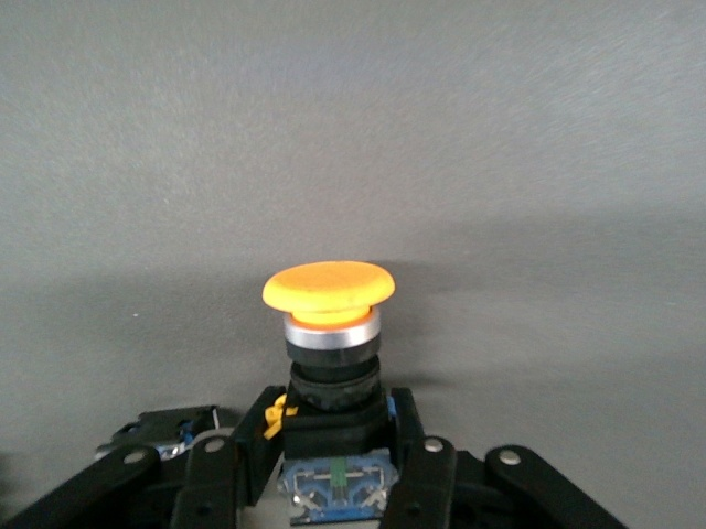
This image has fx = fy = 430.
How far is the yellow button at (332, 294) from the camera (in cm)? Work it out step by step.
Actual size ≈ 4.1 cm
Edge pixels: (263, 294), (391, 294)
Size in the image = 391 − 263 = 128 px
Depth = focal length × actual size ÷ size in the image = 430 × 4.1 ÷ 128 = 13.8 cm
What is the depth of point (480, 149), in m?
0.152
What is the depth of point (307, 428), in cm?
13.2
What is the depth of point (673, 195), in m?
0.151
